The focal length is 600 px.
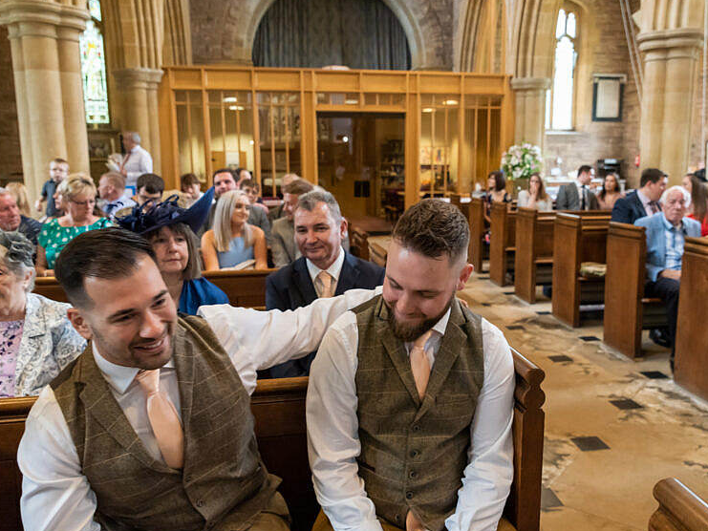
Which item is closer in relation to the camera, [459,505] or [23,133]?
[459,505]

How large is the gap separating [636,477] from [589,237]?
2912 millimetres

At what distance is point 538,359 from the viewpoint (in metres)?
4.35

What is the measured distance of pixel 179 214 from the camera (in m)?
2.25

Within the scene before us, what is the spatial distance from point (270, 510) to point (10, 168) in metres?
13.7

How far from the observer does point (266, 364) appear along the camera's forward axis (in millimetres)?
1626

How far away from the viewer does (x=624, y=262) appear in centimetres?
437

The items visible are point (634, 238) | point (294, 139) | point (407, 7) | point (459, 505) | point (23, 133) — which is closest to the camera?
point (459, 505)

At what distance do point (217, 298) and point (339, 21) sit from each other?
14.3m

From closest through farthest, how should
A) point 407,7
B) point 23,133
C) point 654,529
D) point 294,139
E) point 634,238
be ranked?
point 654,529, point 634,238, point 23,133, point 294,139, point 407,7

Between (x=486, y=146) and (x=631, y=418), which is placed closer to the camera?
(x=631, y=418)

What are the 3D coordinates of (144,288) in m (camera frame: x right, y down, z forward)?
(-0.44, 0.05, 1.29)

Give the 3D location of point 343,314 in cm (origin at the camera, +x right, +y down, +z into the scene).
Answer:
(-3, 13, 159)

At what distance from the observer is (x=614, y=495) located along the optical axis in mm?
2563

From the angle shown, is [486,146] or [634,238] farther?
[486,146]

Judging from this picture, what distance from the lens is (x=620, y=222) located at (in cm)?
511

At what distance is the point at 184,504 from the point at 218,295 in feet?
4.20

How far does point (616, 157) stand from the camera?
1608 cm

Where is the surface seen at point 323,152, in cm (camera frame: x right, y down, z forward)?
(-63, -241, 1283)

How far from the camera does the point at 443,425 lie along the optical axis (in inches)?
58.2

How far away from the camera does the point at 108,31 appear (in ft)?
33.5

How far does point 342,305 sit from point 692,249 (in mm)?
2875

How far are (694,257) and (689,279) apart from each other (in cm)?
16
